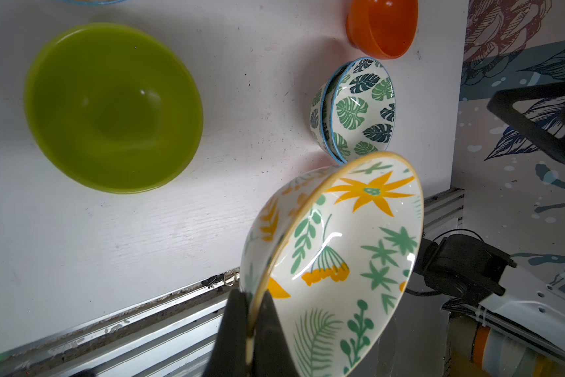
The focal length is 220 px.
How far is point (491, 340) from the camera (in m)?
0.546
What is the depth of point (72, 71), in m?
0.160
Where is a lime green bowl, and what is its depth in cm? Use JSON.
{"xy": [114, 112], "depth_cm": 19.4}
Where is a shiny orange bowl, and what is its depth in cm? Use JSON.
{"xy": [382, 19], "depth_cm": 31.9}
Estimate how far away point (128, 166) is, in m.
0.192
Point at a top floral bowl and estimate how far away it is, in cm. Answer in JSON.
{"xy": [331, 248], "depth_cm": 15.4}
